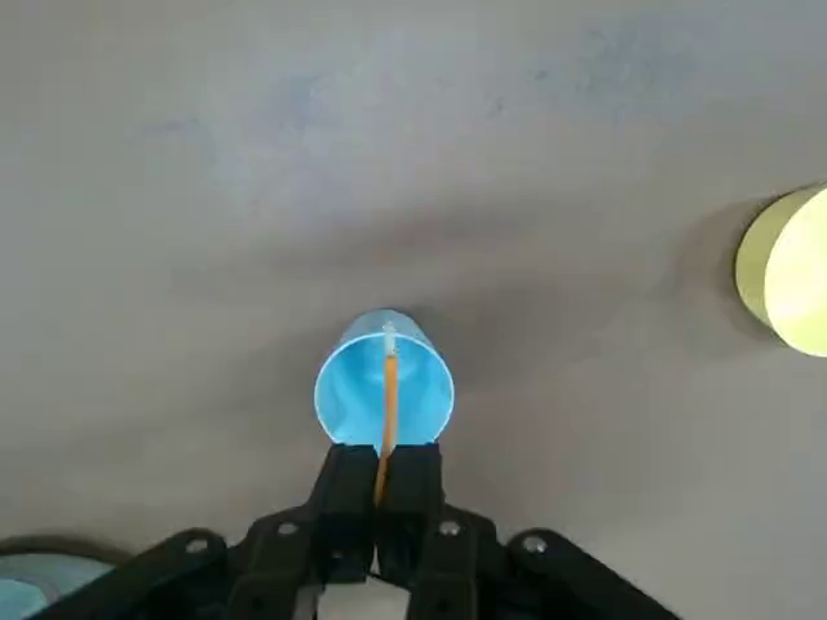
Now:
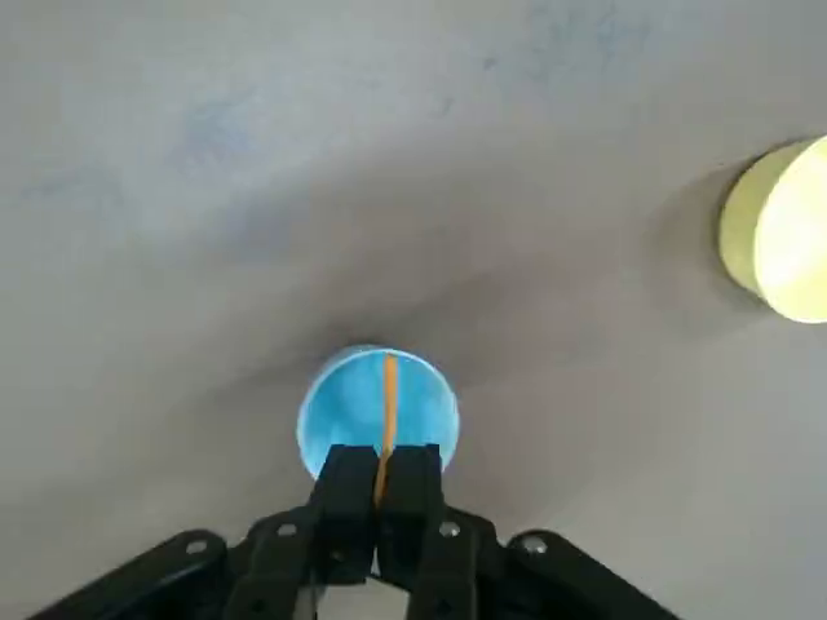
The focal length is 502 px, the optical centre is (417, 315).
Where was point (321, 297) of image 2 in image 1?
[361, 265]
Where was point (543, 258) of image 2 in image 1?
[567, 262]
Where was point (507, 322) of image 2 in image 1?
[525, 316]
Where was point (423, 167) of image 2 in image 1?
[470, 162]
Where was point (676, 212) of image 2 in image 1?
[697, 239]
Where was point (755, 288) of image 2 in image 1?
[766, 319]
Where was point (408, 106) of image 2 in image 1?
[465, 107]
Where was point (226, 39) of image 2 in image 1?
[319, 28]
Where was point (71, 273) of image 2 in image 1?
[152, 208]
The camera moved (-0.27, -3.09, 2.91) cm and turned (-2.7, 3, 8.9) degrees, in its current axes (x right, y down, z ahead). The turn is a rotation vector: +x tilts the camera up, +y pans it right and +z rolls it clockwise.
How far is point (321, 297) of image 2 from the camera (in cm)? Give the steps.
Same point in image 1: (361, 265)
Lens distortion: small
Corrected for the turn = (361, 265) rotated by (2.7, -3, -8.9) degrees = (325, 252)
Shift in y = 252 - 297 = -45 px
Pixels from centre = 252 - 315 = -63 px
Depth = (focal length * move down - pixels from centre * move ahead) / shift = (502 * (-3.09) - (-63) * 2.91) / (-45) = (-1551.18 - (-183.33)) / (-45) = -1367.85 / (-45) = 30.4 cm
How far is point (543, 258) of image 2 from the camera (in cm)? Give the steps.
Same point in image 1: (567, 262)
Lens distortion: small
Corrected for the turn = (567, 262) rotated by (2.7, -3, -8.9) degrees = (528, 218)
Shift in y = 218 - 258 = -40 px
Pixels from centre = 218 - 315 = -97 px
Depth = (focal length * move down - pixels from centre * move ahead) / shift = (502 * (-3.09) - (-97) * 2.91) / (-40) = (-1551.18 - (-282.27)) / (-40) = -1268.91 / (-40) = 31.7 cm
